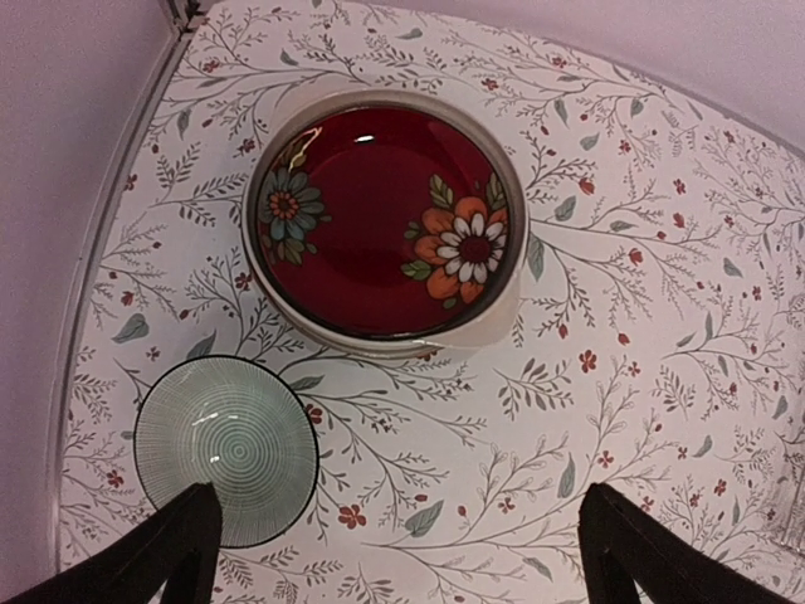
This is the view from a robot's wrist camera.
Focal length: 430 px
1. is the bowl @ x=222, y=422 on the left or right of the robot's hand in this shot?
left
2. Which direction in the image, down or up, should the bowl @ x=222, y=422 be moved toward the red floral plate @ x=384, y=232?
up
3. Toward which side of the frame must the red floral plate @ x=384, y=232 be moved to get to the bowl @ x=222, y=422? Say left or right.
left
